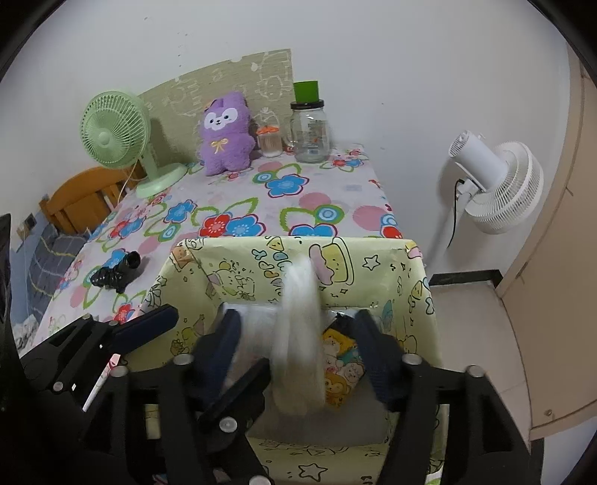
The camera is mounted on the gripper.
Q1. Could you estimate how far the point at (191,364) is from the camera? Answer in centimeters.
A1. approx. 7.1 centimeters

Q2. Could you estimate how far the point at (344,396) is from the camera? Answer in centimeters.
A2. approx. 14.3 centimeters

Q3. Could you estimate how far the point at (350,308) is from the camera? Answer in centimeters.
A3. approx. 20.6 centimeters

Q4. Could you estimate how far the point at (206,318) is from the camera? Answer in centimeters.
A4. approx. 20.7 centimeters

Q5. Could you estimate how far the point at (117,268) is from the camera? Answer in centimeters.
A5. approx. 28.1 centimeters

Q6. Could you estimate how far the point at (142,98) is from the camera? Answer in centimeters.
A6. approx. 45.7 centimeters

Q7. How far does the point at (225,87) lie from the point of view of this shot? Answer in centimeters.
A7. approx. 46.9 centimeters

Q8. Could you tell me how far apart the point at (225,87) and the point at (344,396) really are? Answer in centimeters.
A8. approx. 67.7 centimeters

